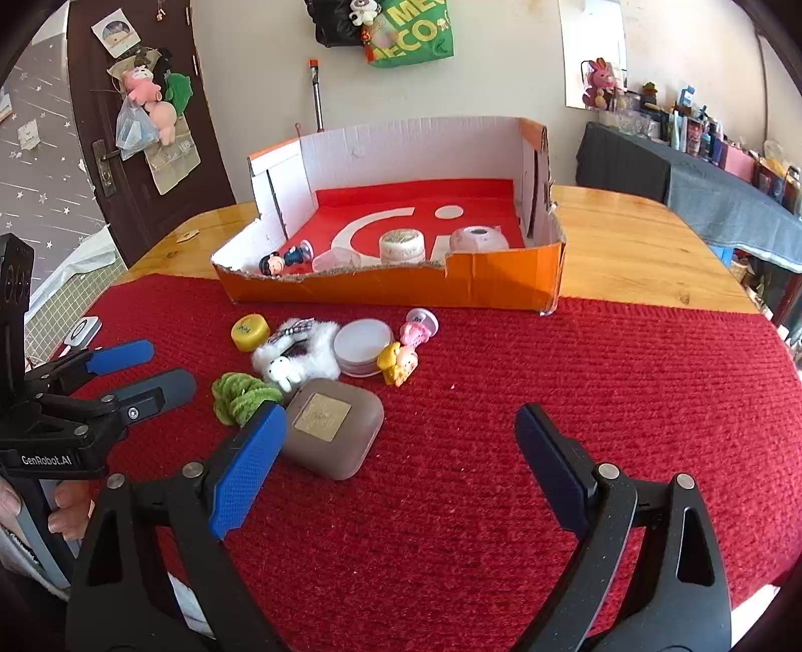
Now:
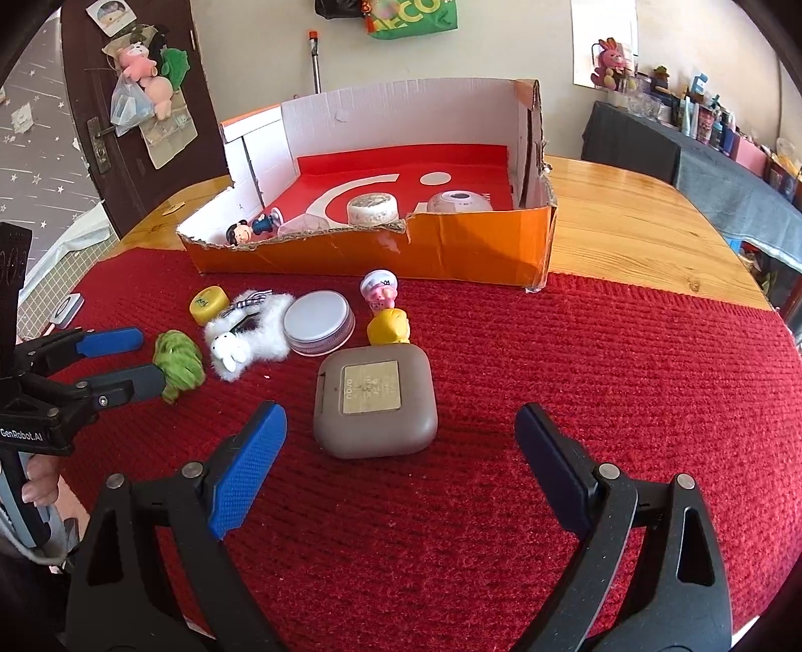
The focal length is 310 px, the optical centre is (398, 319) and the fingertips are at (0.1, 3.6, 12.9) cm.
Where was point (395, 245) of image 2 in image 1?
[433, 279]
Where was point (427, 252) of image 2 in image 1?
[459, 284]
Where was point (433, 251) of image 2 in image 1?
[464, 284]
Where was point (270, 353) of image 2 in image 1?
[324, 375]
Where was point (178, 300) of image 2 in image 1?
[212, 327]
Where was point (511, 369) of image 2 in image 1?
[534, 379]
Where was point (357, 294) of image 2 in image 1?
[397, 322]
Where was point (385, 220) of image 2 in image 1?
[417, 256]
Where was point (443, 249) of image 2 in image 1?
[473, 282]
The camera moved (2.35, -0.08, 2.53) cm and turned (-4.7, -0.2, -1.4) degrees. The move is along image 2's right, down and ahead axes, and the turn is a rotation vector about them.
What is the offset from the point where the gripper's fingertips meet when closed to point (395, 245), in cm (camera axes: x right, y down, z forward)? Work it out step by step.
Match in image 1: (433, 279)
Lens distortion: small
Without the rotation = (433, 279) rotated by (4.7, 0.2, 1.4) degrees = (436, 254)
Disparity in x = 436 - 395 = 41 px
Pixels from centre = 436 - 398 = 38 px
Depth = (focal length · move right - pixels from centre · move ahead) / disparity = (310 · 2.35 - 38 · 2.53) / 41 = (728.5 - 96.14) / 41 = 632.36 / 41 = 15.4 cm
Right of the camera = (x - centre x) · depth / focal length = (395 - 398) · 15.4 / 310 = -0.1 cm
Down from the camera = (y - centre y) · depth / focal length = (245 - 319) · 15.4 / 310 = -3.7 cm
From the fingertips = (right, down, depth) - fingertips = (-0.1, -3.7, 15.4) - (0.1, 3.6, 12.9) = (-0.2, -7.3, 2.5) cm
Between the fingers? no
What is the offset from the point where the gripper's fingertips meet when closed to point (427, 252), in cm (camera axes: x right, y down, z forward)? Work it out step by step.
Match in image 1: (459, 284)
Lens distortion: small
Without the rotation = (459, 284) rotated by (4.7, 0.2, 1.4) degrees = (462, 259)
Disparity in x = 462 - 427 = 35 px
Pixels from centre = 462 - 398 = 64 px
Depth = (focal length · move right - pixels from centre · move ahead) / disparity = (310 · 2.35 - 64 · 2.53) / 35 = (728.5 - 161.92) / 35 = 566.58 / 35 = 16.2 cm
Right of the camera = (x - centre x) · depth / focal length = (427 - 398) · 16.2 / 310 = 1.5 cm
Down from the camera = (y - centre y) · depth / focal length = (252 - 319) · 16.2 / 310 = -3.5 cm
From the fingertips = (right, down, depth) - fingertips = (1.5, -3.5, 16.2) - (0.1, 3.6, 12.9) = (1.4, -7.1, 3.3) cm
Between the fingers? no
